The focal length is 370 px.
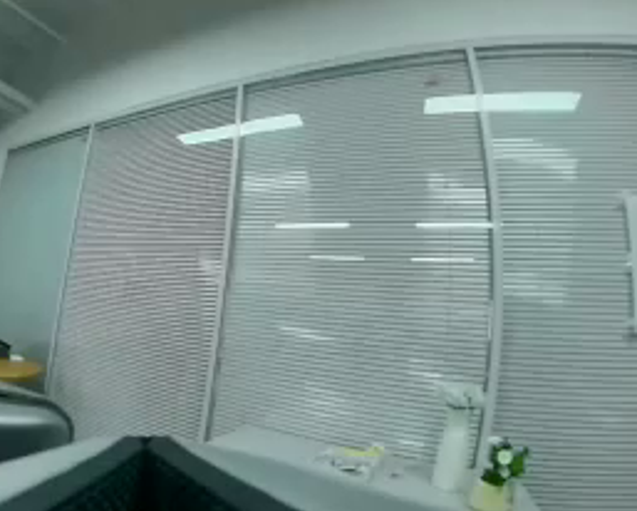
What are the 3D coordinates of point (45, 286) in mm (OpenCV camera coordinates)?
(-1716, 220, 1964)

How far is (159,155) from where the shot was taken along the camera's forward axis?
199.1cm

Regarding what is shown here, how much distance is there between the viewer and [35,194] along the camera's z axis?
7.113 ft

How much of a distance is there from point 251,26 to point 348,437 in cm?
218.1

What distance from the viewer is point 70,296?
189.6 centimetres

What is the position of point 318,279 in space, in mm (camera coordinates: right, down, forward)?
(2, 100, 1668)

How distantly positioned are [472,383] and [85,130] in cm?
265.0

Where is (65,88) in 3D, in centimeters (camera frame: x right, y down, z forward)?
(-189.6, -139.4, 234.4)

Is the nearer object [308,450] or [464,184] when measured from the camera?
[308,450]

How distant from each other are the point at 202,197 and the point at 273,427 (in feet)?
3.826

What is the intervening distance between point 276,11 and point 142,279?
173.8 cm

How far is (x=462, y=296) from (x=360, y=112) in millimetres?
911

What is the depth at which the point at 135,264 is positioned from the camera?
1860 mm

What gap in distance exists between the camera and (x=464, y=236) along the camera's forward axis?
62.47 inches

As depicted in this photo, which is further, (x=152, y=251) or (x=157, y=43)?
(x=157, y=43)

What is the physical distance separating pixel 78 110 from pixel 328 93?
1838 millimetres

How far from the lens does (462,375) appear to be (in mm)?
1476

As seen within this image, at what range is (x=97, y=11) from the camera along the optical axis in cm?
246.5

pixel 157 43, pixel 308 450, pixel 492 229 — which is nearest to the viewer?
pixel 308 450

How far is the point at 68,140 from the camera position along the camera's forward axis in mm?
2215

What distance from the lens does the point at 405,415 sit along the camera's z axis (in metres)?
1.479

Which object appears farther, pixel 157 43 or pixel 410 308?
pixel 157 43

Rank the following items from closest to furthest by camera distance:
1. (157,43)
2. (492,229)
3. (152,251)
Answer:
1. (492,229)
2. (152,251)
3. (157,43)
